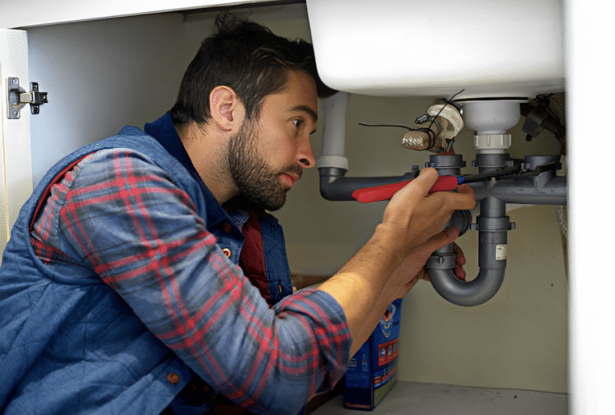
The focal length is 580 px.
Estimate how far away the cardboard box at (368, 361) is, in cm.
124.5
